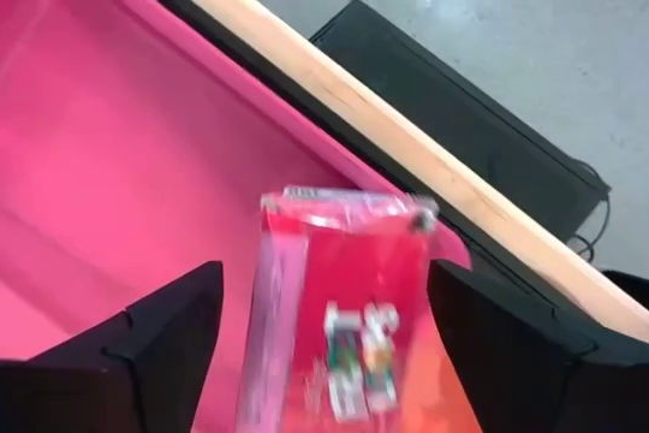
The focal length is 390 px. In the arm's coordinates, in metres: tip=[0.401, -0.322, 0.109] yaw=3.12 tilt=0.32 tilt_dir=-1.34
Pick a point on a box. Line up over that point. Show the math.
Box: pixel (351, 300)
Going straight down, the gripper lands at: (334, 281)
Offset right in the picture ≈ 0.003 m
Offset up in the picture ≈ -0.001 m
Picture right, in the arm's axes = (cos(yaw), sin(yaw)) = (cos(3.12), sin(3.12)) = (-1.000, 0.022)
Picture up, in the arm's axes = (-sin(yaw), cos(yaw)) = (-0.022, -1.000)
Move = offset right * picture right + offset up * picture up = 0.003 * (-1.000, 0.022) + (-0.001) * (-0.022, -1.000) = (-0.003, 0.001) m
Goal = tip + move = (0.401, -0.322) + (-0.003, 0.001) = (0.398, -0.321) m
Distance to move = sqrt((-0.003)^2 + 0.001^2) = 0.003 m
Lined up before the move (within 0.02 m)? 0.003 < 0.02, so yes
